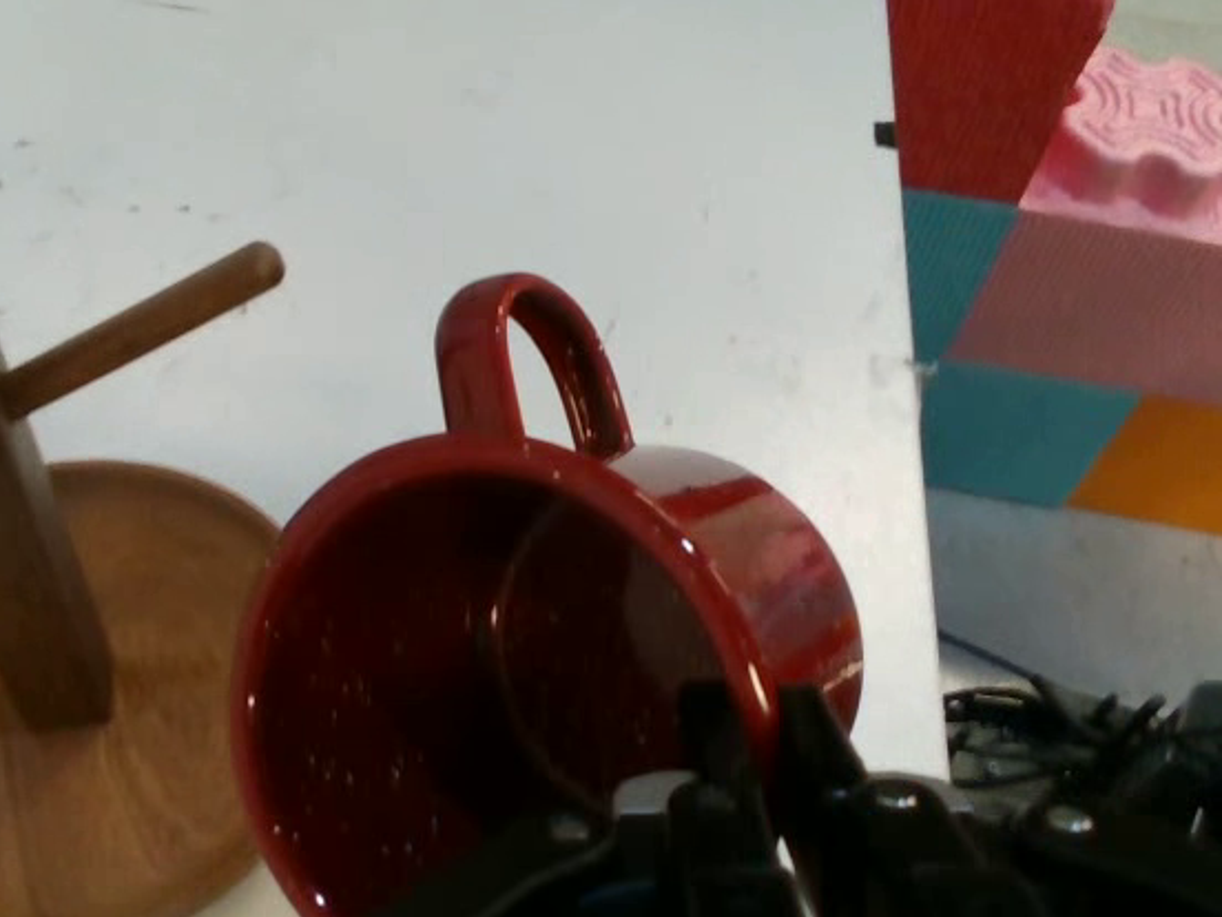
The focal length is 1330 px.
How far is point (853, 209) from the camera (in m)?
0.518
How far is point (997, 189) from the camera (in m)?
0.890
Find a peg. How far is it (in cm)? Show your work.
Pixel: (138, 326)
Edge pixels: (1, 401), (281, 256)
Apparent span = √((281 − 1)² + (401 − 256)²) = 315 px
Actual span ≈ 6.2 cm
Distance from the camera = focal length × actual span ÷ apparent span = 1330 × 6.2 ÷ 315 = 26.2 cm
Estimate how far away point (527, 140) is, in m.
0.527
